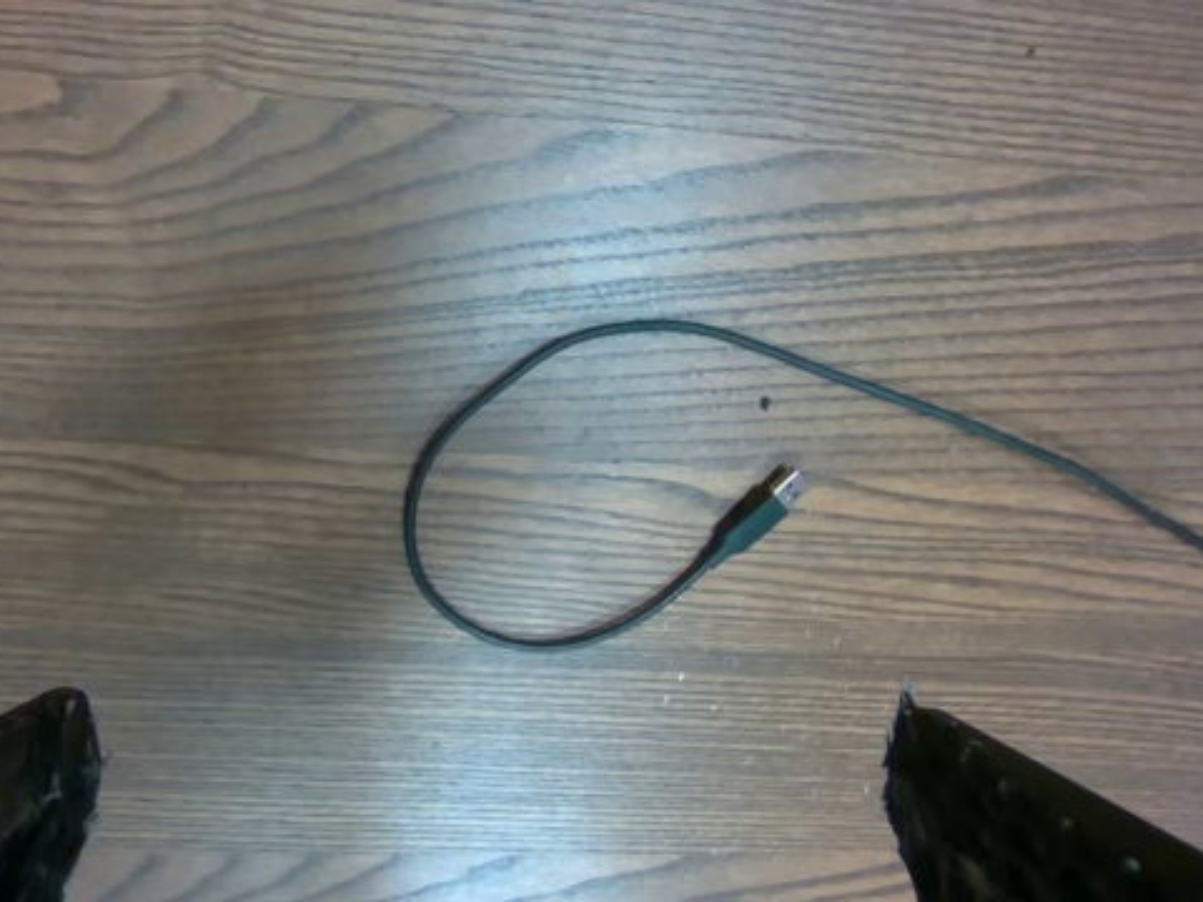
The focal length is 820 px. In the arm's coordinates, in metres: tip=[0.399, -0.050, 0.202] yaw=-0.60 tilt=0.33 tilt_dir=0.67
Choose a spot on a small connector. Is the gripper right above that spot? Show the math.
Small connector: at (763, 509)
Going straight down, the gripper lands at: (446, 464)
Offset right in the image ~ 0.121 m
Offset up in the image ~ -0.018 m
Image right, in the arm's axes = (cos(yaw), sin(yaw)) = (cos(-0.60), sin(-0.60)) = (0.825, -0.565)
Image up, in the arm's axes = (-sin(yaw), cos(yaw)) = (0.565, 0.825)
Move = offset right * image right + offset up * image up = 0.121 * (0.825, -0.565) + (-0.018) * (0.565, 0.825) = (0.090, -0.083) m
New position = tip + move = (0.399, -0.050) + (0.090, -0.083) = (0.489, -0.133) m
Distance to move = sqrt(0.090**2 + (-0.083)**2) = 0.122 m
Lined up (within 0.02 m)? 0.122 >= 0.02, so no
